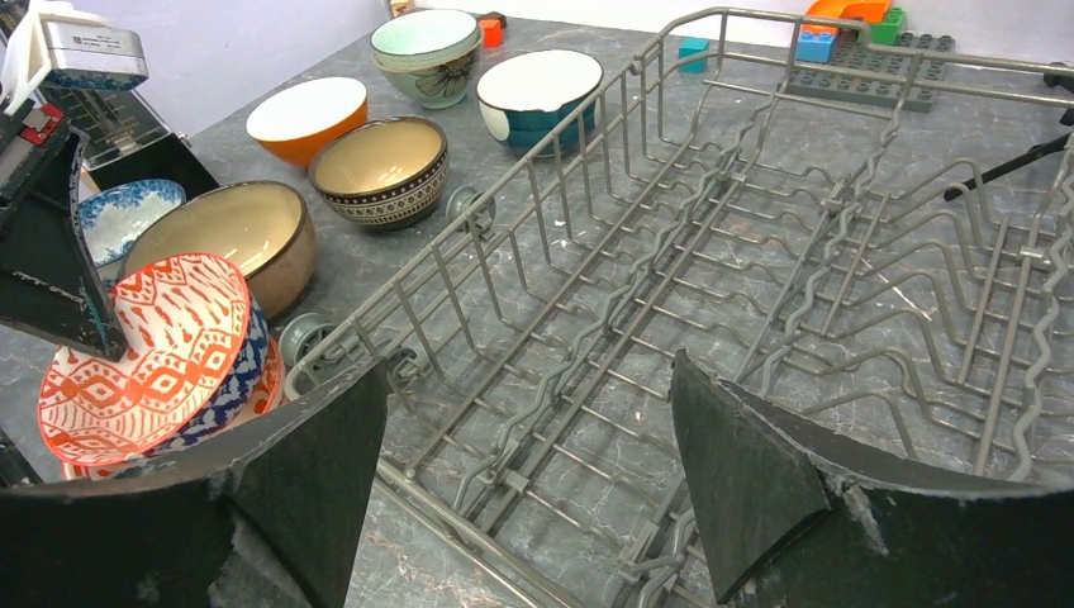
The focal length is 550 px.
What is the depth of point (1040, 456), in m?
0.263
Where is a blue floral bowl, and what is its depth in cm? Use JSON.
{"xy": [538, 85], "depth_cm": 48.2}
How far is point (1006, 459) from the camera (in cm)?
26.4
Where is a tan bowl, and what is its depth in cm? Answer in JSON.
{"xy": [243, 222], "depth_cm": 43.2}
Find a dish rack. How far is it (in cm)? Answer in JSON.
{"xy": [744, 234], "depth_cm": 39.5}
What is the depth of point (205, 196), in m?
0.422
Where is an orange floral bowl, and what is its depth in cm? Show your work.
Pixel: (117, 405)
Edges: (40, 392), (262, 323)
Apparent size = √((262 − 40)² + (392 − 323)²) = 232 px
Physical size ≈ 12.0 cm
Distance = focal length × physical size / apparent size = 550 × 12.0 / 232 = 28.4 cm
